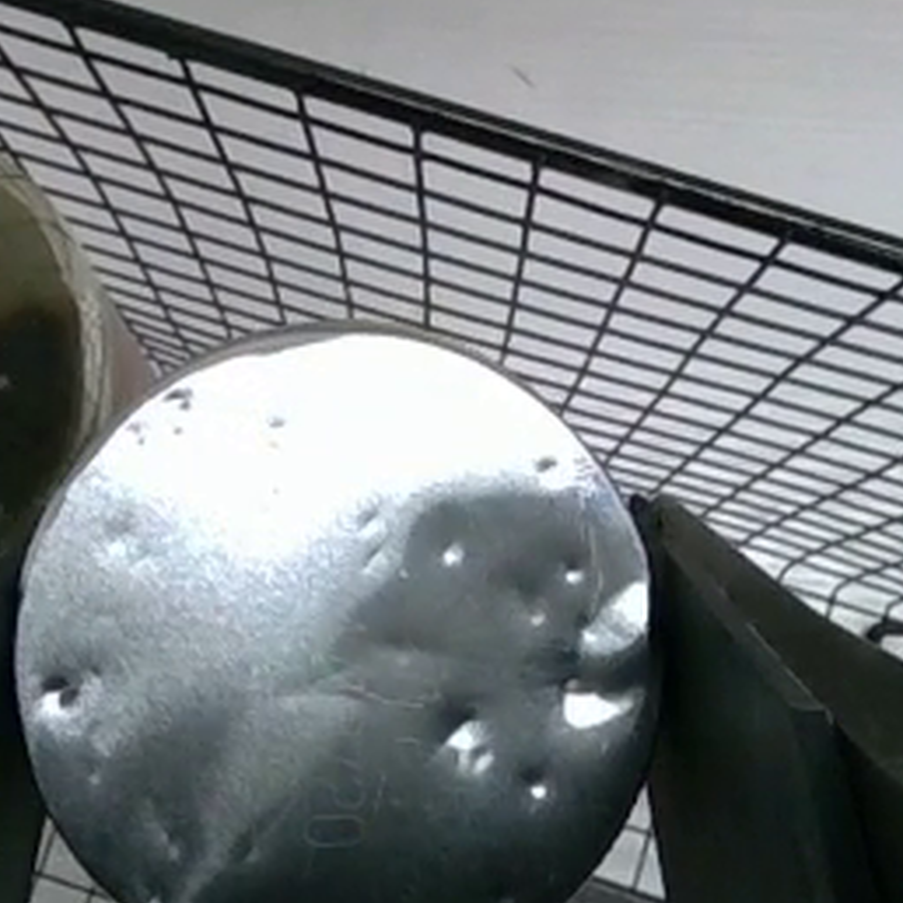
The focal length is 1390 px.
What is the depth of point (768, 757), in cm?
9.3
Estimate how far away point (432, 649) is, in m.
0.117
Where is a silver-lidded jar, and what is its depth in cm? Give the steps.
Location: (337, 677)
Opposite edges: (19, 659), (652, 659)
Size in pixels = 652 − 19 = 633 px
True size ≈ 5.4 cm
Distance = focal length × true size ÷ size in pixels = 1390 × 5.4 ÷ 633 = 11.9 cm
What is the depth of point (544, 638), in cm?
11.7
